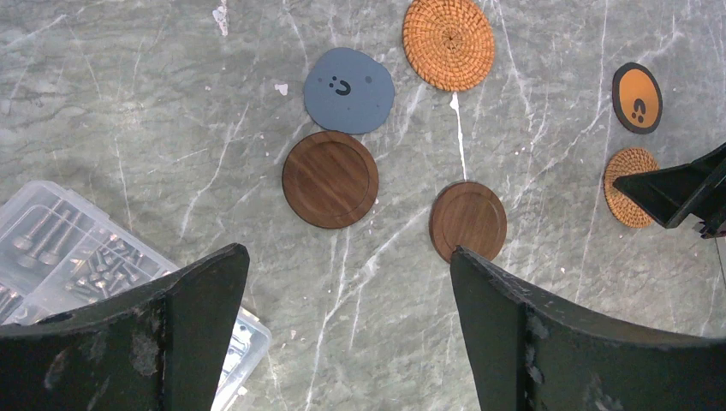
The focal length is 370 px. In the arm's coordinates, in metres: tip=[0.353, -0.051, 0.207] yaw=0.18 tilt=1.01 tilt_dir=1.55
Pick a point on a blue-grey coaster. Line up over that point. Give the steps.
Blue-grey coaster: pixel (348, 90)
Going straight down, the gripper lands at: (291, 245)
Offset right in the image ≈ 0.049 m
Offset up in the image ≈ 0.148 m
Image right, in the arm's axes = (cos(yaw), sin(yaw)) = (cos(0.18), sin(0.18)) = (0.984, 0.179)
Image up, in the arm's axes = (-sin(yaw), cos(yaw)) = (-0.179, 0.984)
Move = offset right × image right + offset up × image up = 0.049 × (0.984, 0.179) + 0.148 × (-0.179, 0.984) = (0.022, 0.154) m
Target = tip + move = (0.353, -0.051) + (0.022, 0.154) = (0.375, 0.103) m
Length of the move = √(0.022² + 0.154²) = 0.156 m
Lined up before moving (within 0.02 m)? 0.156 ≥ 0.02, so no
